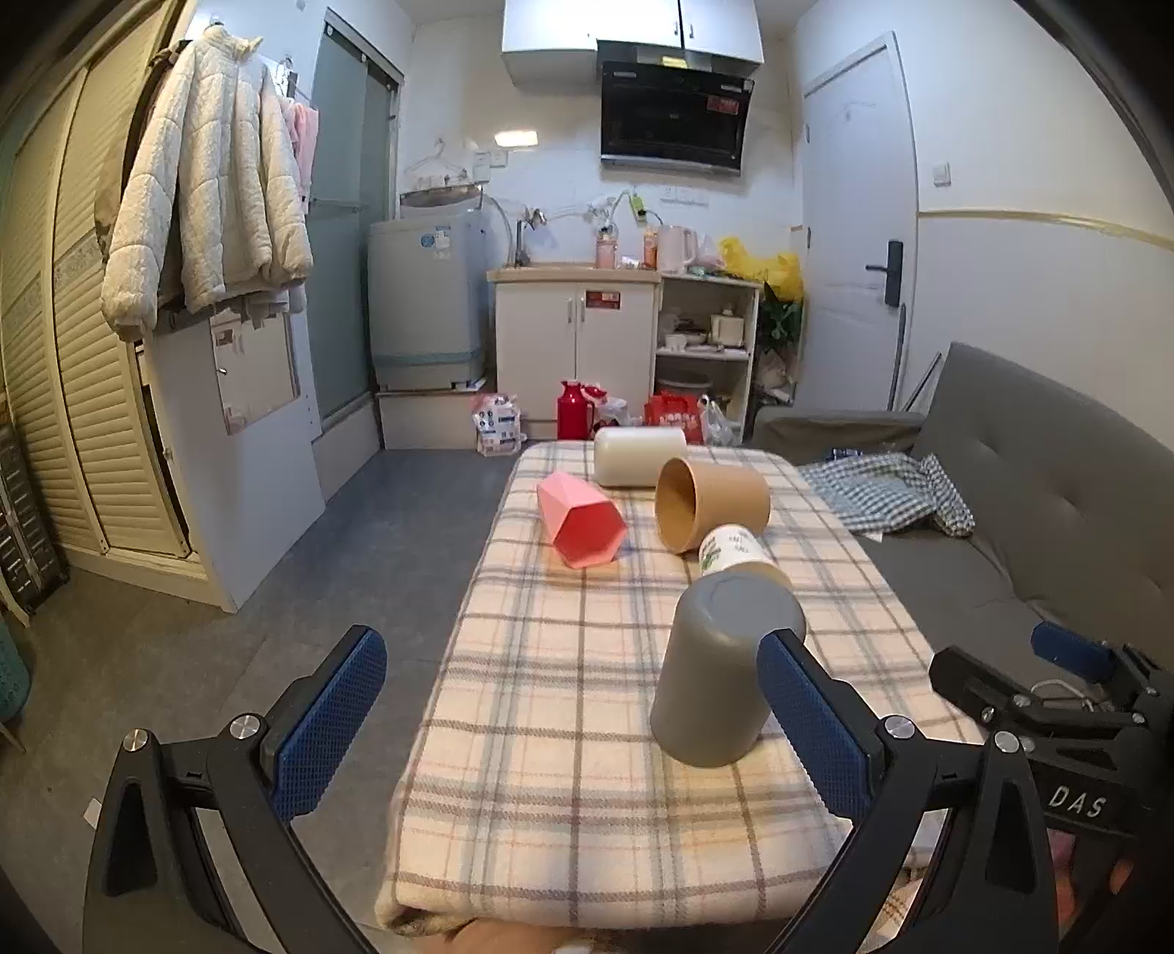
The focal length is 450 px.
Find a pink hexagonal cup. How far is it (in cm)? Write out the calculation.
Pixel: (585, 525)
Edge pixels: (548, 540), (607, 497)
Span in pixels = √((607 - 548)² + (540 - 497)²) = 73 px
Actual span ≈ 6.1 cm
Depth = focal length × actual span / span in pixels = 450 × 6.1 / 73 = 37.6 cm
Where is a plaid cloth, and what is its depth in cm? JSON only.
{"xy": [540, 803], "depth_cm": 20.6}
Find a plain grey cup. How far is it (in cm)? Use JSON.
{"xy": [711, 710], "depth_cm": 20.3}
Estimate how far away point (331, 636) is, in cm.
97.4
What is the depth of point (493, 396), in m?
1.967
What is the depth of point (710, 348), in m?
2.024
